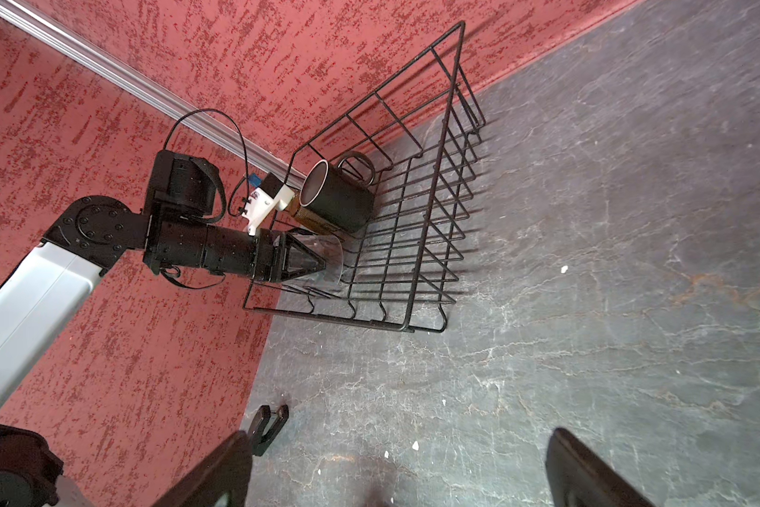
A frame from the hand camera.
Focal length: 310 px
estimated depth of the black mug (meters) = 0.50
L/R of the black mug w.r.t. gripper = left
